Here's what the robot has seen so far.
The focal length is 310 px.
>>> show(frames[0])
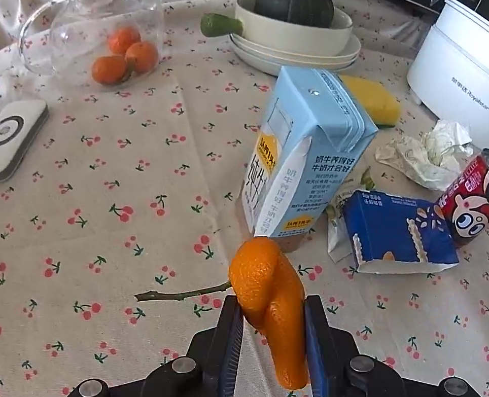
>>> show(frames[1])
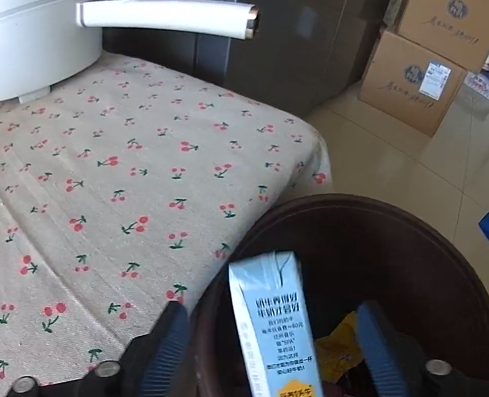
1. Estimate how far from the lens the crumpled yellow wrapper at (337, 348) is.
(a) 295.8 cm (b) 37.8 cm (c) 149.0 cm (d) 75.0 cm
(b)
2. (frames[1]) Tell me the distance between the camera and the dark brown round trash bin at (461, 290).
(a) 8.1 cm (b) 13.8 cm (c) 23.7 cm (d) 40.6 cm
(c)
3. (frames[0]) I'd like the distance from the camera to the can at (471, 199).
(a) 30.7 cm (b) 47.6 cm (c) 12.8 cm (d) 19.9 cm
(d)
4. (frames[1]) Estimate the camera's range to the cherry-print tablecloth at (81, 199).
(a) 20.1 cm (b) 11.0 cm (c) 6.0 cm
(a)
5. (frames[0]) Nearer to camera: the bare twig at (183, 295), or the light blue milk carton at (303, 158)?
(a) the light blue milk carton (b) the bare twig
(a)
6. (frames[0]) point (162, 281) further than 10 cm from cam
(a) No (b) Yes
(b)
